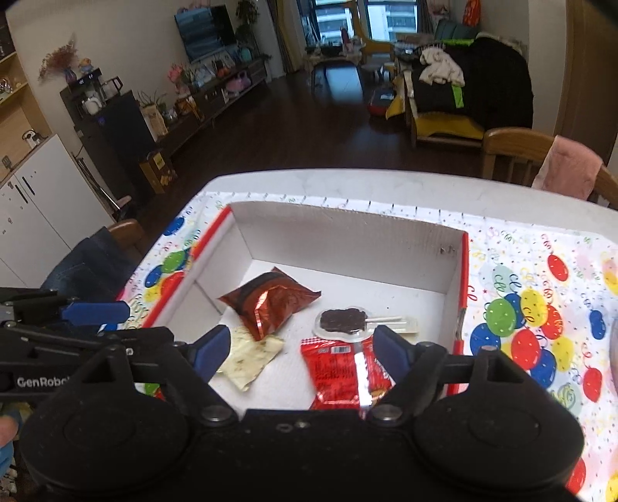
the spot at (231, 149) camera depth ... 93.8 inches
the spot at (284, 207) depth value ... 12.9 inches
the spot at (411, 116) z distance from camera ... 63.0 inches
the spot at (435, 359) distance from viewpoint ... 3.2 inches
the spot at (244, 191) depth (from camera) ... 21.7 inches
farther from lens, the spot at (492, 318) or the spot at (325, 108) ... the spot at (325, 108)
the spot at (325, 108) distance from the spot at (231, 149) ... 40.9 inches
